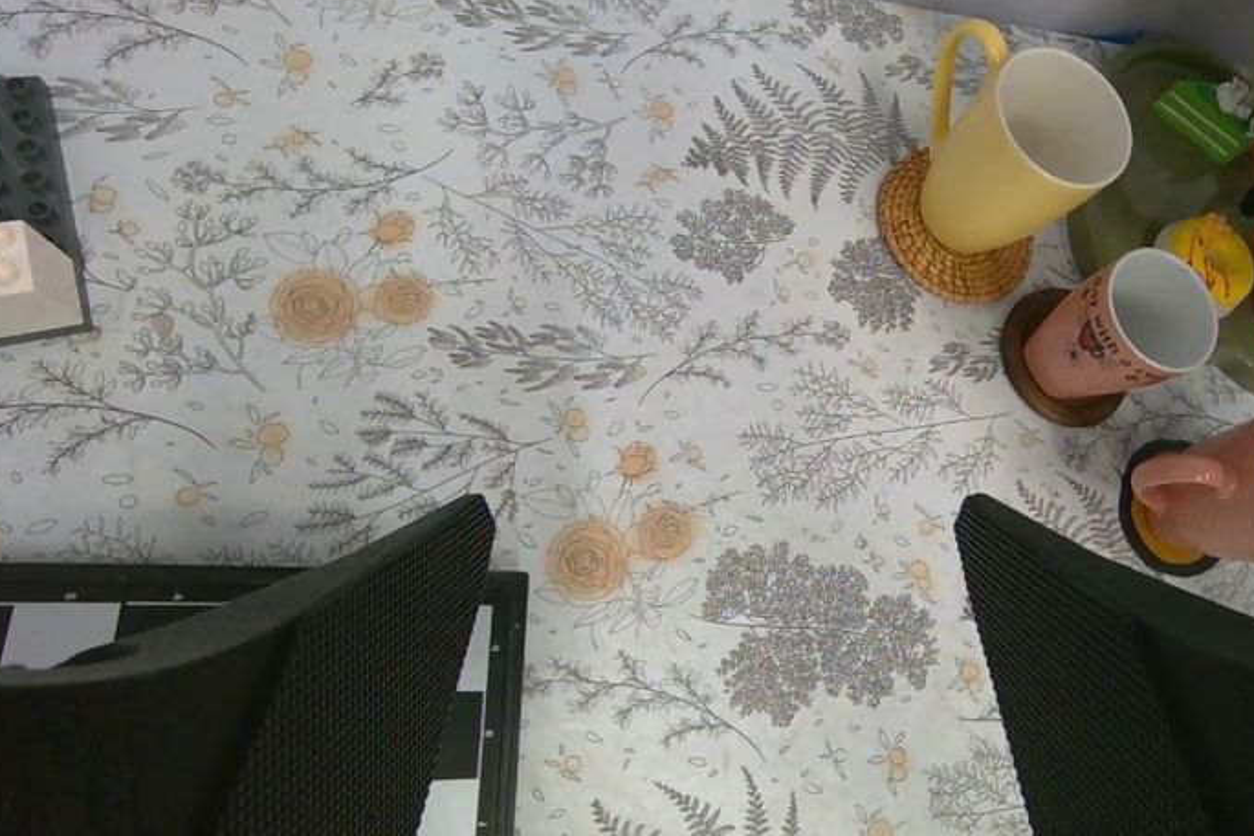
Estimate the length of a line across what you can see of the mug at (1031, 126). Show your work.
True span: about 9.8 cm
Endpoints: (1017, 239), (1041, 48)
Span in pixels = sqrt((1041 - 1017)^2 + (239 - 48)^2) = 193 px
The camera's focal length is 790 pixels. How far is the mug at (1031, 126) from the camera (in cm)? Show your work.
Depth = focal length * true span / span in pixels = 790 * 9.8 / 193 = 40.1 cm
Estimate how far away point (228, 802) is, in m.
0.07
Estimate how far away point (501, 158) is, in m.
0.43
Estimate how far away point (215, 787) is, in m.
0.07
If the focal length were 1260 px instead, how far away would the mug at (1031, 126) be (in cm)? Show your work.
Depth = focal length * true span / span in pixels = 1260 * 9.8 / 193 = 64.0 cm
